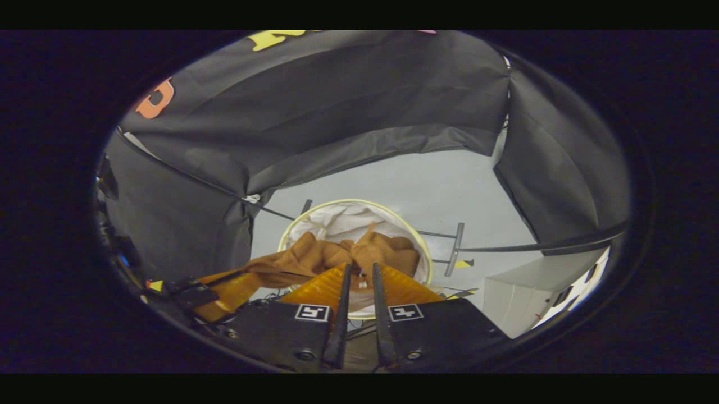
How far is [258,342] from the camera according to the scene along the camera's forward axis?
50mm

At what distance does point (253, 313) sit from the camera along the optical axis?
6.8 cm

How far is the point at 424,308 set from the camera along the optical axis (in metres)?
0.075

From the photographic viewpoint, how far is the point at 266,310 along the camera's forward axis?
73 millimetres

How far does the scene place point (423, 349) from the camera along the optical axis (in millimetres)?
49

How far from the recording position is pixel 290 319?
6.9cm

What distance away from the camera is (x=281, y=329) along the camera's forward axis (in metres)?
0.061

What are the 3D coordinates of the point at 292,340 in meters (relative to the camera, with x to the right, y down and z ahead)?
(-0.025, 0.055, 0.055)

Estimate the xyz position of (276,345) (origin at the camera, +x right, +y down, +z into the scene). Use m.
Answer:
(-0.031, 0.056, 0.050)

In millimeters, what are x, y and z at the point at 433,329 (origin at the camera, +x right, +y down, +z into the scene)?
(34, 53, 60)

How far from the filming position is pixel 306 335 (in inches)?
2.35

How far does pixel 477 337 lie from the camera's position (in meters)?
0.048
